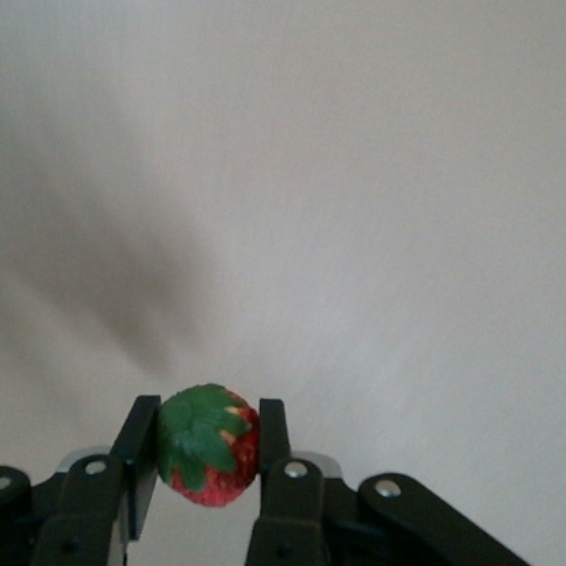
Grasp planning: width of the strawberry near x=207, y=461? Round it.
3 cm

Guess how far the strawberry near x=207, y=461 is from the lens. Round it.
13 cm

